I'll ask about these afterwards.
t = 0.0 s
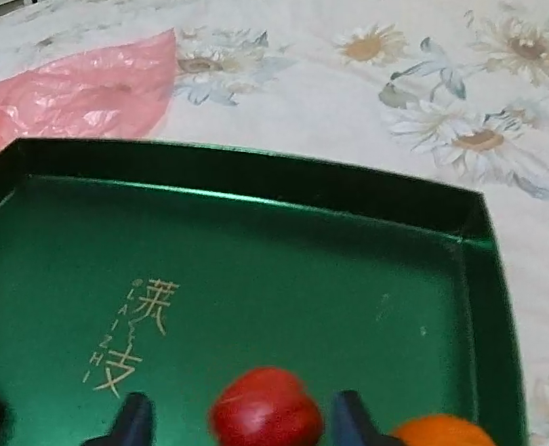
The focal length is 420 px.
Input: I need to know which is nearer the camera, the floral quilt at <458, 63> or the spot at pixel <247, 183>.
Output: The spot at pixel <247, 183>.
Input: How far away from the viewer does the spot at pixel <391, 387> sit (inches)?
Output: 5.9 in.
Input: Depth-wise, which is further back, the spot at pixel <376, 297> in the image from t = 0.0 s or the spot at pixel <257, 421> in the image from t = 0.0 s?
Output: The spot at pixel <376, 297> in the image from t = 0.0 s.
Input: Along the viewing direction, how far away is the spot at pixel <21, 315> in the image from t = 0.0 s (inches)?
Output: 6.6 in.
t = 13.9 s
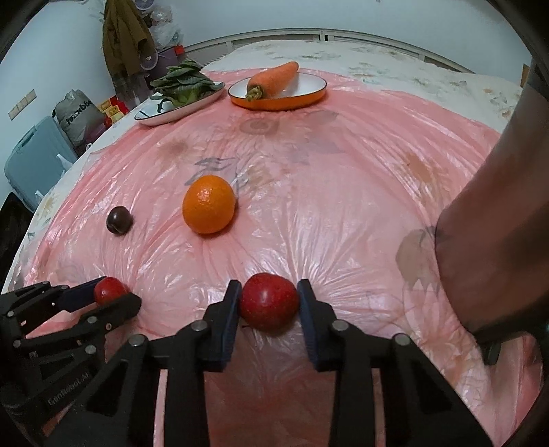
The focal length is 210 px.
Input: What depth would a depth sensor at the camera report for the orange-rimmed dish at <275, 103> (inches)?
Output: 10.3 in.
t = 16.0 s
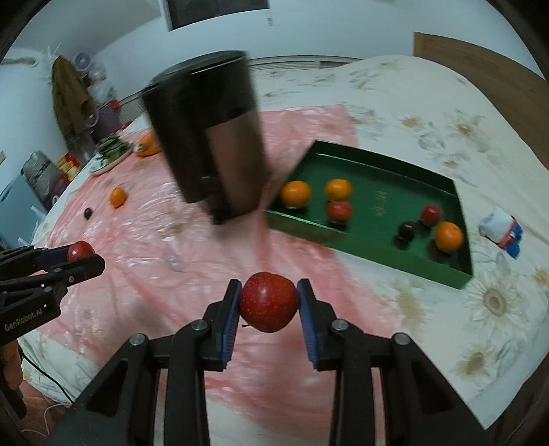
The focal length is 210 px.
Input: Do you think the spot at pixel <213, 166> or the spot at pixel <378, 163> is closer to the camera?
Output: The spot at pixel <213, 166>.
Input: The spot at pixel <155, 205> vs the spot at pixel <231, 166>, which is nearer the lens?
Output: The spot at pixel <231, 166>.
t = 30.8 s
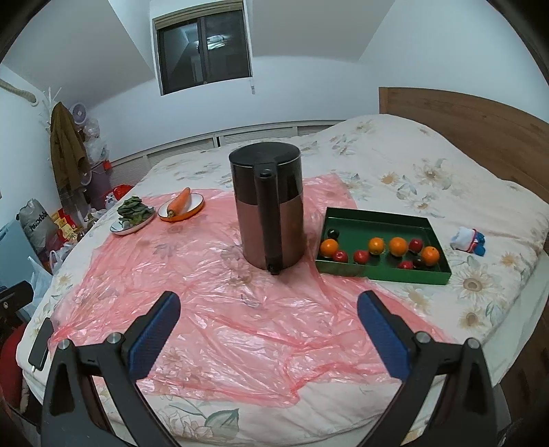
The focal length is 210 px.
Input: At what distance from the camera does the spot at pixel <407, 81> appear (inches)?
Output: 41.2 in.
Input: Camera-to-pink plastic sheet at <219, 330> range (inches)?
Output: 11.5 in.
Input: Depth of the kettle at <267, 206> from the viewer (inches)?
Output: 11.6 in.
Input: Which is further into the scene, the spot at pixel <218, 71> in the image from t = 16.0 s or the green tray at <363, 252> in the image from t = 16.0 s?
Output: The green tray at <363, 252> in the image from t = 16.0 s.
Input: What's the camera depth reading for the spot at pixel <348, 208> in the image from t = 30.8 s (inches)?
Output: 22.5 in.
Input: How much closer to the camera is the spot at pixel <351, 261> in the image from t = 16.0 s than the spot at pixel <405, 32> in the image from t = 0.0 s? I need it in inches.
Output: 7.7 in.
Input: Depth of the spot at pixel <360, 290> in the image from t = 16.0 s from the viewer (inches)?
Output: 8.1 in.
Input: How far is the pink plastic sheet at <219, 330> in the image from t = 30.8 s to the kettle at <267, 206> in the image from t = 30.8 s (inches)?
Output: 7.9 in.
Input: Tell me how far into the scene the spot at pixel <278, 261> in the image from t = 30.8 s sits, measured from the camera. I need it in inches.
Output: 16.5 in.
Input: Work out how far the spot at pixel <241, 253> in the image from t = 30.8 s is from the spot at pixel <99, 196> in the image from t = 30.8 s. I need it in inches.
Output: 83.4 in.
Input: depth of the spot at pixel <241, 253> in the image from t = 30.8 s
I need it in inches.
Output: 18.9 in.
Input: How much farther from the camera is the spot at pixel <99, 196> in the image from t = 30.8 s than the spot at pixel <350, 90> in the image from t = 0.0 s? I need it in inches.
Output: 51.1 in.
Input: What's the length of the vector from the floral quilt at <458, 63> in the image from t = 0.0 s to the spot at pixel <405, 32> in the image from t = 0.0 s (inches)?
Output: 3.2 in.
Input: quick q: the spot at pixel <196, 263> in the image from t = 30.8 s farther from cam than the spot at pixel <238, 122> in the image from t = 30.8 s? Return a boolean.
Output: False
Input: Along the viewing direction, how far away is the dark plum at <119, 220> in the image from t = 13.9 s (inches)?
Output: 6.3 in.
